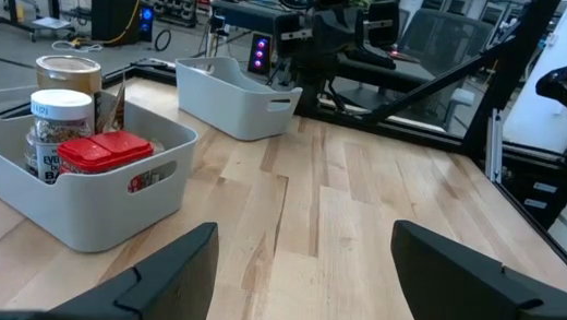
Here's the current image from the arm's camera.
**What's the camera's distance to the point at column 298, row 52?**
Roughly 21.8 inches.

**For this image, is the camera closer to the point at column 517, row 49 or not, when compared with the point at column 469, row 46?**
Yes.

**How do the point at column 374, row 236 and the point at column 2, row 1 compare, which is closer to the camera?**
The point at column 374, row 236.

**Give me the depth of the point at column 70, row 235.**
Roughly 10.9 inches.

